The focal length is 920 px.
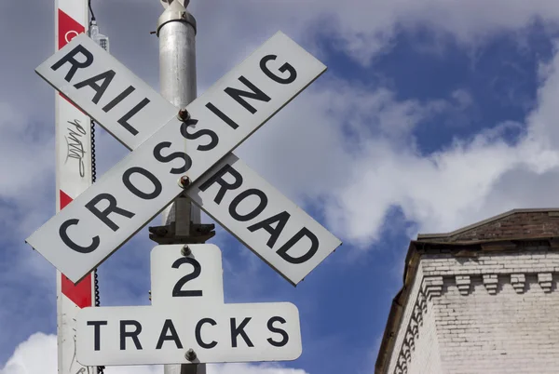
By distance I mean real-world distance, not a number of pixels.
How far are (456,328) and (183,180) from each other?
1276 centimetres

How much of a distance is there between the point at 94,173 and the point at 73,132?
0.60 metres

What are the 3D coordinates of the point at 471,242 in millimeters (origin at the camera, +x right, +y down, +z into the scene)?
(3406, 981, 16328)

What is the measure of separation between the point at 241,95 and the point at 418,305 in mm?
13102

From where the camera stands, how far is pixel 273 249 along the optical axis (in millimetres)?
4137

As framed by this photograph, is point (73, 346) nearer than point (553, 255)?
Yes

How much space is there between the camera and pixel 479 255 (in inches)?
646

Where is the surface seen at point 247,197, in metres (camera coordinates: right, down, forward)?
(-0.15, 0.05, 4.23)

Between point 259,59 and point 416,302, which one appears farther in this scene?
point 416,302

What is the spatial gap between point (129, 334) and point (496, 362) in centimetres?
1290

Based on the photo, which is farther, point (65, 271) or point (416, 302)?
point (416, 302)

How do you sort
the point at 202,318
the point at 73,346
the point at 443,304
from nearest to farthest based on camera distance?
the point at 202,318 → the point at 73,346 → the point at 443,304

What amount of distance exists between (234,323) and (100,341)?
0.57 m

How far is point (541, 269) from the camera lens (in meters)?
16.3

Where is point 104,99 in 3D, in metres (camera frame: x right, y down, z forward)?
(-0.83, -0.42, 4.39)

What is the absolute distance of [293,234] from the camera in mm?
4180

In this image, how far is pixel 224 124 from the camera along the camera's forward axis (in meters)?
4.34

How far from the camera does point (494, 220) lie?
16.7m

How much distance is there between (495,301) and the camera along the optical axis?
1631 centimetres

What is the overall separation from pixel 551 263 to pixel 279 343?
1334cm

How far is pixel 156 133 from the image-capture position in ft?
14.1

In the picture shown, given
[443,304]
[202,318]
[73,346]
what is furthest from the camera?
[443,304]

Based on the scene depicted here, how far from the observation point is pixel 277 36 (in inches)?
182
